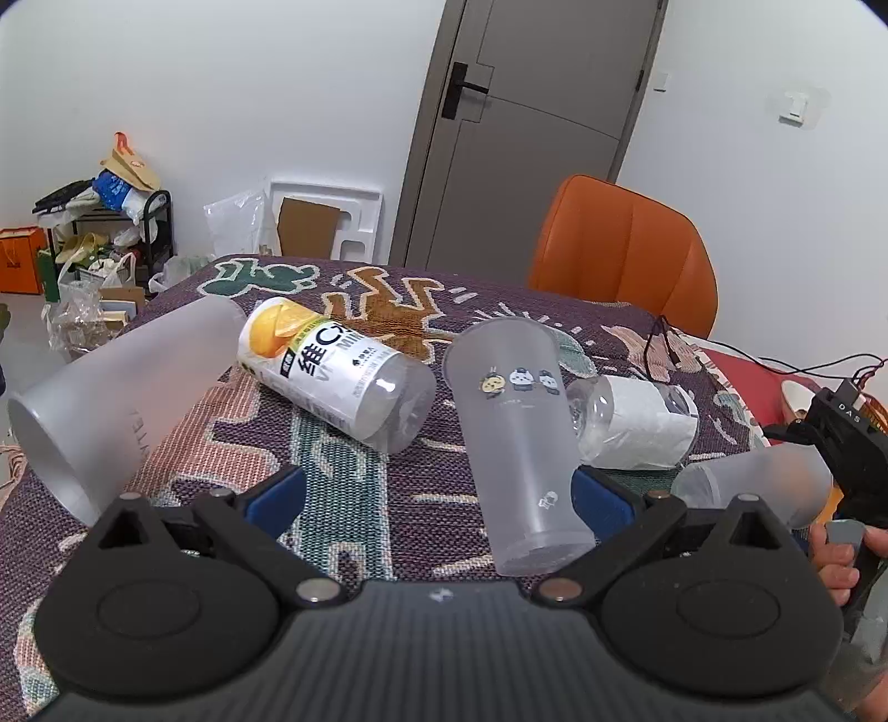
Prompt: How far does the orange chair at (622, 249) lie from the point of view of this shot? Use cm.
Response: It's roughly 77.0cm from the lens.

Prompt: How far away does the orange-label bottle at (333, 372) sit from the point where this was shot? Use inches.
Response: That's 9.3in.

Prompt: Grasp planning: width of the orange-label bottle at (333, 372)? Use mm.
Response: roughly 58mm

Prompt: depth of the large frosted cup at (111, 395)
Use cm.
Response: Roughly 16.2cm.

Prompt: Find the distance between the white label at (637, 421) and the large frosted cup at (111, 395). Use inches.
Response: Roughly 12.6in in a straight line.

